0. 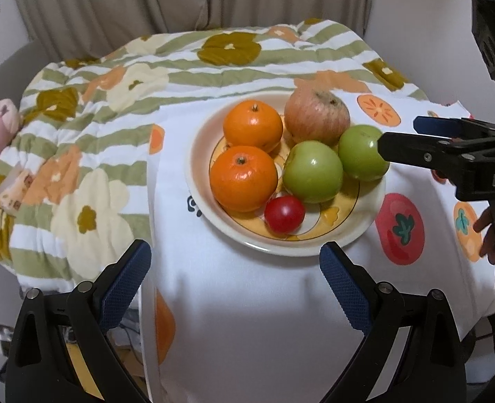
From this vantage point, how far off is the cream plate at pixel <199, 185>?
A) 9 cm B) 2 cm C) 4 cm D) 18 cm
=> D)
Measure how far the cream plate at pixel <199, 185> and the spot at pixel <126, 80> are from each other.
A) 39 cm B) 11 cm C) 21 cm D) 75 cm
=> D)
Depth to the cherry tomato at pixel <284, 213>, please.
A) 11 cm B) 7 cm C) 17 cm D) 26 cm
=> C)
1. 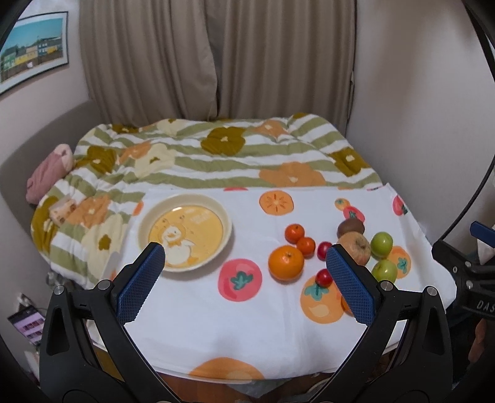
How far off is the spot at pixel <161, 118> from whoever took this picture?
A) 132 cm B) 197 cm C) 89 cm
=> A)
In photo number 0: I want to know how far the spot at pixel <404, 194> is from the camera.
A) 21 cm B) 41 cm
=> A)
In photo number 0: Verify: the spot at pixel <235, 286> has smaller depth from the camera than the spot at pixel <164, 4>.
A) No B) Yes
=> B)
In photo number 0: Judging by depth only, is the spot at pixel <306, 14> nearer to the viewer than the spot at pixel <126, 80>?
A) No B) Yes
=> A)
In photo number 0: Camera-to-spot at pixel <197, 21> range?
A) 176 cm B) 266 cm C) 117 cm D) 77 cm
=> D)
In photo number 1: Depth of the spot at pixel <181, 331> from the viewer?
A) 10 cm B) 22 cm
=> B)
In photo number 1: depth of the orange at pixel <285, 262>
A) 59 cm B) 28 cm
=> B)
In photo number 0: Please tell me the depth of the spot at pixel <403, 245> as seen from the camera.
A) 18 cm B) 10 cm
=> A)
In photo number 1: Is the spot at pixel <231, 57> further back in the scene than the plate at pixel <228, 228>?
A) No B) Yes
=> B)
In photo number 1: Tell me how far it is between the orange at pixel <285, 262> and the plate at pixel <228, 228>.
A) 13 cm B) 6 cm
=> A)
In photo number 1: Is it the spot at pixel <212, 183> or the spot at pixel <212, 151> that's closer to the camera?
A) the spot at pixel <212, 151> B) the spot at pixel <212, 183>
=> B)
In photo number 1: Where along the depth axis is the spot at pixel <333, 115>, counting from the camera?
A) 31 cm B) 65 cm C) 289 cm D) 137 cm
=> D)
